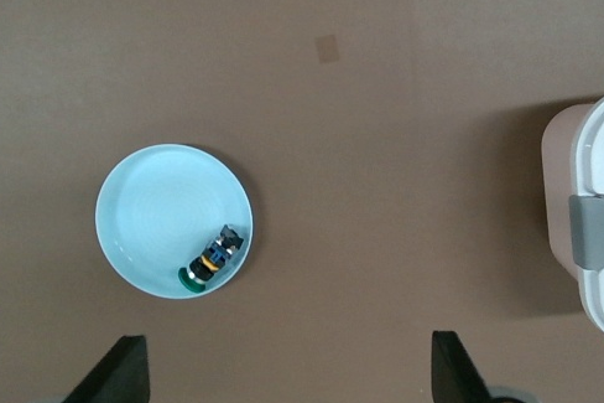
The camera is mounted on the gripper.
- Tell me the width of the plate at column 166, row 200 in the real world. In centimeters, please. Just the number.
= 18.6
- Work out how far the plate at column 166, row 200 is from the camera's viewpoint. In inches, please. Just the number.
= 22.3
